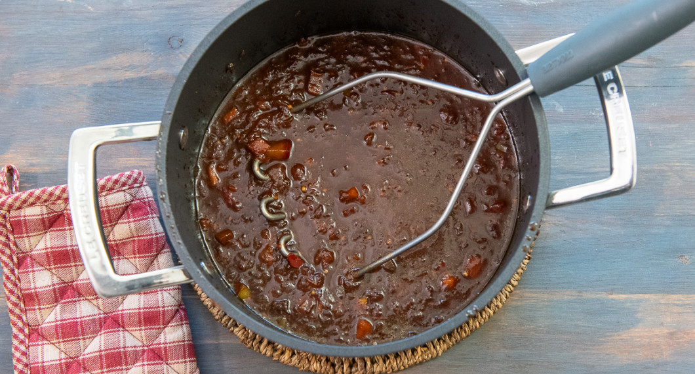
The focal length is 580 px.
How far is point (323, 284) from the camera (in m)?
0.386
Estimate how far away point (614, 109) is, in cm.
32.7
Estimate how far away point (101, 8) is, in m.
0.454
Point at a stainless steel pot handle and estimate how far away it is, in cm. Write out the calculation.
Position in the image: (92, 217)
Endpoints: (90, 128), (122, 294)
Span in the image = sqrt((122 - 90)**2 + (294 - 128)**2) = 169 px
Real span ~ 9.5 cm
Distance = focal length * real span / span in the image = 580 * 9.5 / 169 = 32.6 cm
